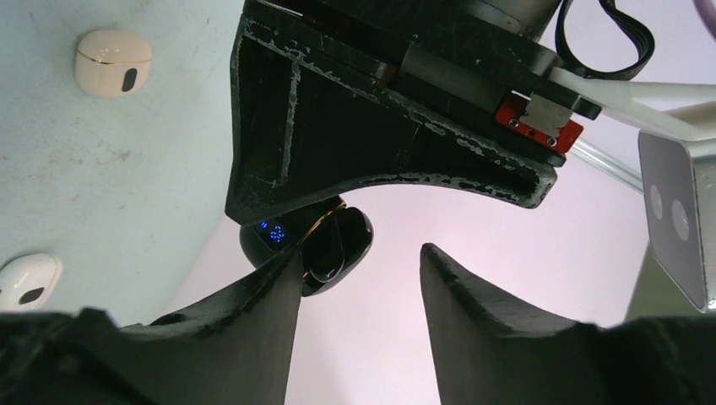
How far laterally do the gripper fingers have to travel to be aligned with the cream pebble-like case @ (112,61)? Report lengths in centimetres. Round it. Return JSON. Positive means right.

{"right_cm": -16}

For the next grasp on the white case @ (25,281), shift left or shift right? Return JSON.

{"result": "left"}

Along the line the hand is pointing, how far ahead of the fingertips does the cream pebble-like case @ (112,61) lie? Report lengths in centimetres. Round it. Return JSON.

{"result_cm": 14}

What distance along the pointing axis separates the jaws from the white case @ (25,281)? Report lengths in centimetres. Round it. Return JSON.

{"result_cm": 4}

